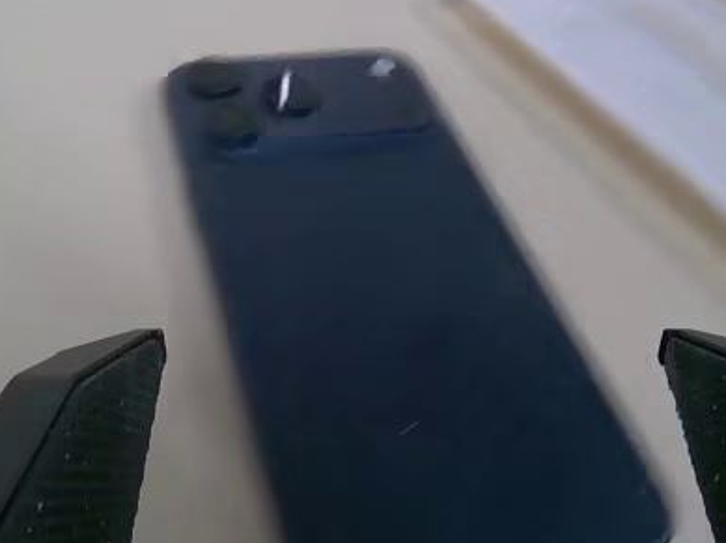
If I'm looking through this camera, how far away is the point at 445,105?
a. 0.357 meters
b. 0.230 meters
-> b
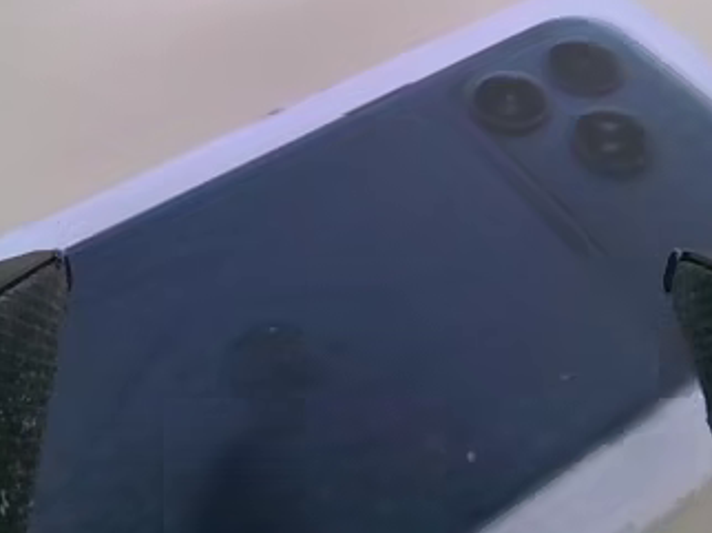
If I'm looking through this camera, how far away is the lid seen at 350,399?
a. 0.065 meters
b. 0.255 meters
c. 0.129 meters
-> c
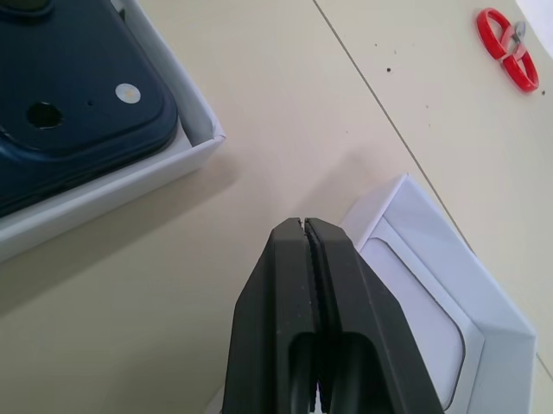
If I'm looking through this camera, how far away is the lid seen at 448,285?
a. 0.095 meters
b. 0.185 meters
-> b
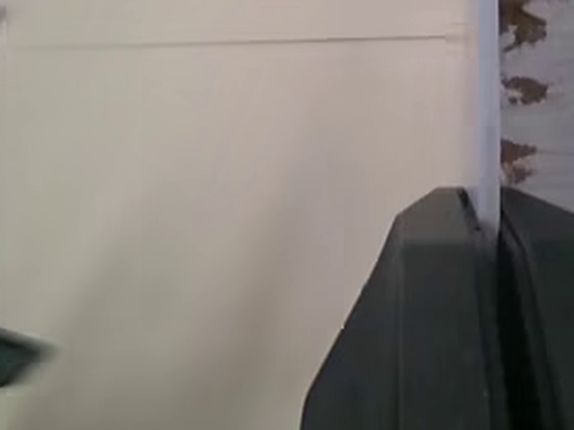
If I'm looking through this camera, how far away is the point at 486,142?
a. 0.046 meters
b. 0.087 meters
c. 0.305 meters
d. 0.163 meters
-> b
